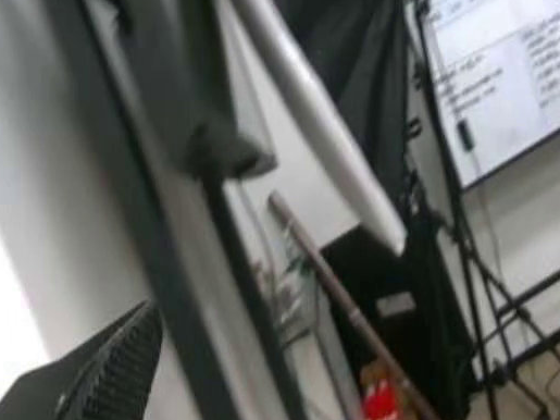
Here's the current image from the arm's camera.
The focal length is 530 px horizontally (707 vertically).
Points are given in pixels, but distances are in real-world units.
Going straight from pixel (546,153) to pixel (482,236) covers 0.40 m.
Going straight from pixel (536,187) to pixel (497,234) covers 0.24 m.
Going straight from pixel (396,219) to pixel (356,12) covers 0.33 m.
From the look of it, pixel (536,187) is 2.29 m from the camera.
